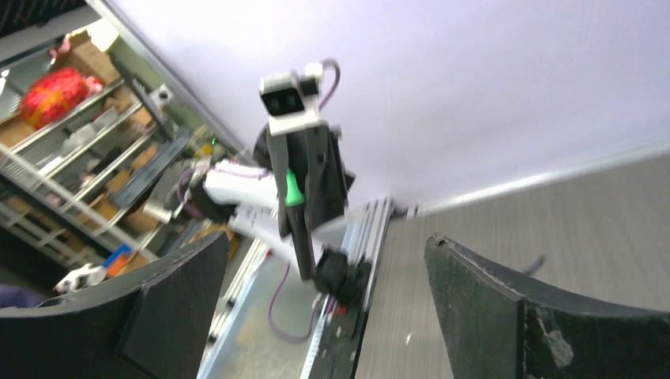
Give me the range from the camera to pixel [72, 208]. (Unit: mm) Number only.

3416

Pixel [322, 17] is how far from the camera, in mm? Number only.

674

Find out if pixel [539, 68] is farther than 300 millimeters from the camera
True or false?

True.

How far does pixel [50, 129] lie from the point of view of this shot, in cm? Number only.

330.3

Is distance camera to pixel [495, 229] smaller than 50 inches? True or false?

True.

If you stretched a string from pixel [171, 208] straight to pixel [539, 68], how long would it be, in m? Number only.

0.871

